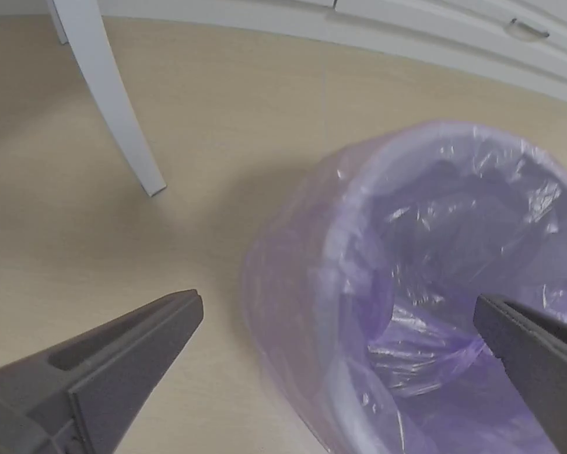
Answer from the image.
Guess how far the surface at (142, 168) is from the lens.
0.315 meters
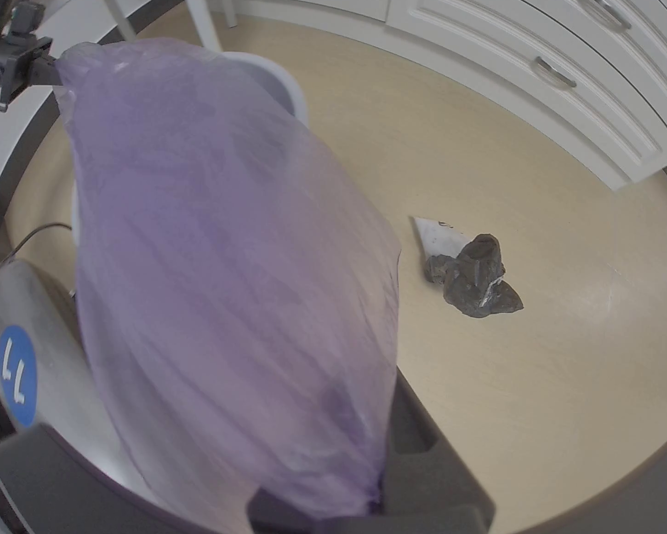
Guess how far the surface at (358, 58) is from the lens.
0.456 meters
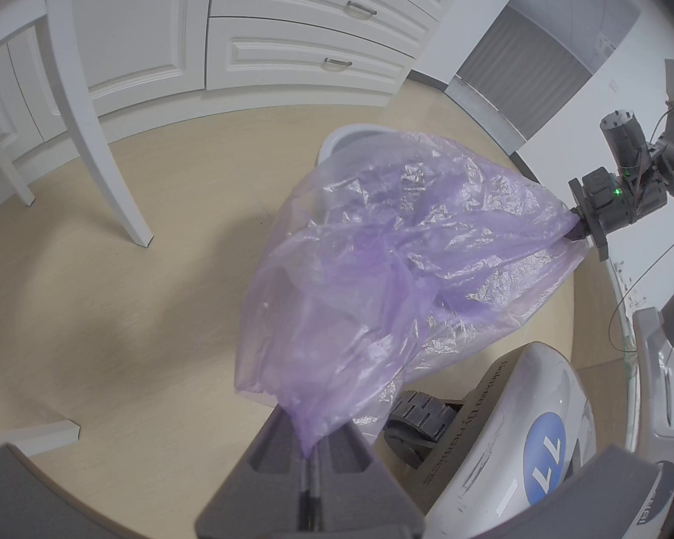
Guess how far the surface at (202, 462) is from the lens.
0.198 meters
